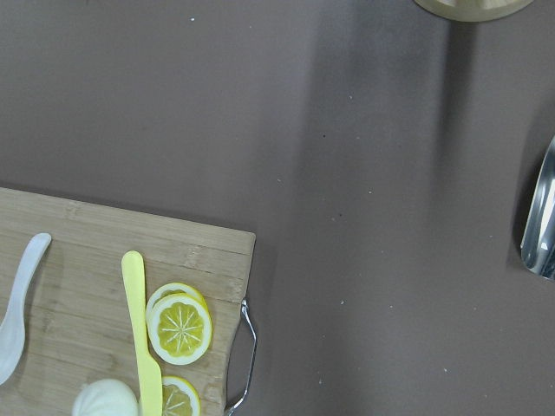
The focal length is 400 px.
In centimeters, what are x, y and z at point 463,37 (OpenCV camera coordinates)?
(17.3, -15.8, 37.3)

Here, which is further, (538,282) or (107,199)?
(107,199)

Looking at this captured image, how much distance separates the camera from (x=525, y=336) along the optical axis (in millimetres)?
342

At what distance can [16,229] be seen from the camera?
41.7 centimetres

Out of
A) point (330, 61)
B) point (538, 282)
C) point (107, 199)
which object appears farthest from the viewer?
point (107, 199)

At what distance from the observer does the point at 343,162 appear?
38.2cm

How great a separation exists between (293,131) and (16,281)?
0.305m

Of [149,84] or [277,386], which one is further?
[149,84]

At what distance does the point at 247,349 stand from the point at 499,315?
8.90 inches

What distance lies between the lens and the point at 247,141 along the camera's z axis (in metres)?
0.401

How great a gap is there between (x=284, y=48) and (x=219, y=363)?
0.310 metres

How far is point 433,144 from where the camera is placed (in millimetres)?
370

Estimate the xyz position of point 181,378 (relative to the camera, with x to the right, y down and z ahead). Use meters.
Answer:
(-0.088, 0.156, 0.365)

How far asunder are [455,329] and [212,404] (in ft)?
0.742

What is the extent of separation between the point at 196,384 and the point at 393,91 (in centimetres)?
32.8

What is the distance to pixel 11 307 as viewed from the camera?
1.270ft

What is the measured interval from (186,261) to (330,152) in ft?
0.566

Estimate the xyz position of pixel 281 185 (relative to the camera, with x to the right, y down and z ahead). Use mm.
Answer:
(3, -21, 391)

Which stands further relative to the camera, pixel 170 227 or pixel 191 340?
pixel 170 227

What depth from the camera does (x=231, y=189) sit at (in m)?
0.399

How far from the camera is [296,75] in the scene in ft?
1.307

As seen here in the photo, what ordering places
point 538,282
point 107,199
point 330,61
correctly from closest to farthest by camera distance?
point 538,282 → point 330,61 → point 107,199

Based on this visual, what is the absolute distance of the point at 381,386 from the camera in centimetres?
35.8
